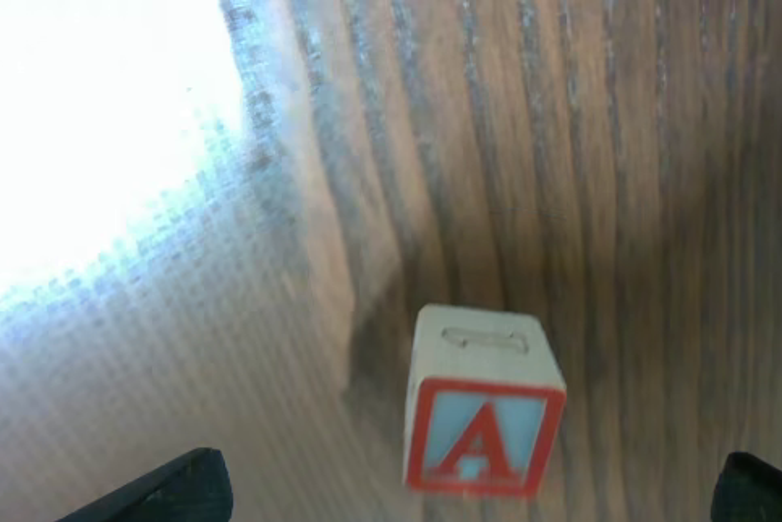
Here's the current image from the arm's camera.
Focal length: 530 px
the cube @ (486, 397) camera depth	0.10 m
